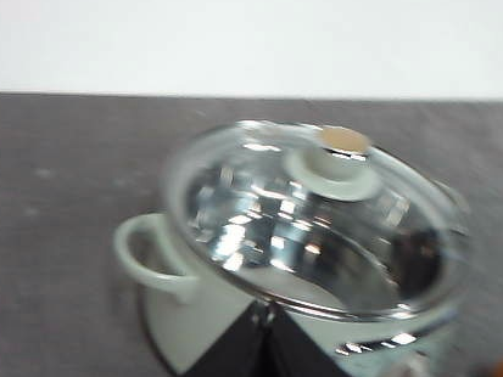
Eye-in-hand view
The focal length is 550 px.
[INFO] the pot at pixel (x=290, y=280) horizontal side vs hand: right
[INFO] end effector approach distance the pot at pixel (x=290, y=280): 35.6 centimeters
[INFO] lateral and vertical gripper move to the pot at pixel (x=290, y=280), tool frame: 2.6 centimeters right; 17.9 centimeters down
